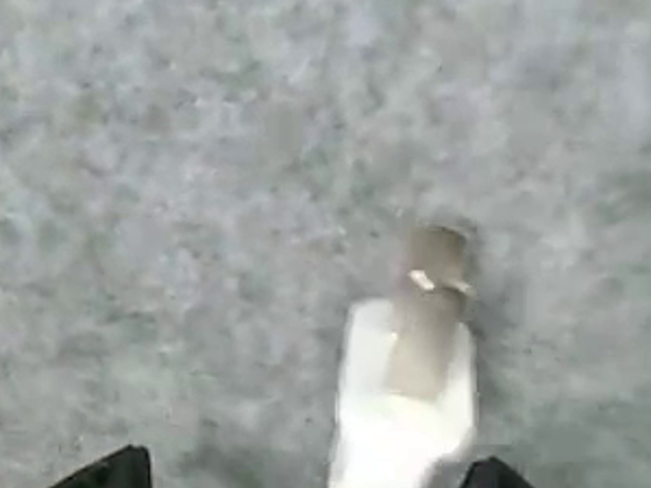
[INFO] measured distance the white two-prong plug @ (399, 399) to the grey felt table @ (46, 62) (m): 0.058
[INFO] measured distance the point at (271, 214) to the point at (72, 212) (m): 0.025
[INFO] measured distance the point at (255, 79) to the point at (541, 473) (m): 0.065
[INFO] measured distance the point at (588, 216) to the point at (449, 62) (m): 0.025
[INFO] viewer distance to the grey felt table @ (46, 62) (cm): 11.4
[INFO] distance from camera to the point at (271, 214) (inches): 4.7
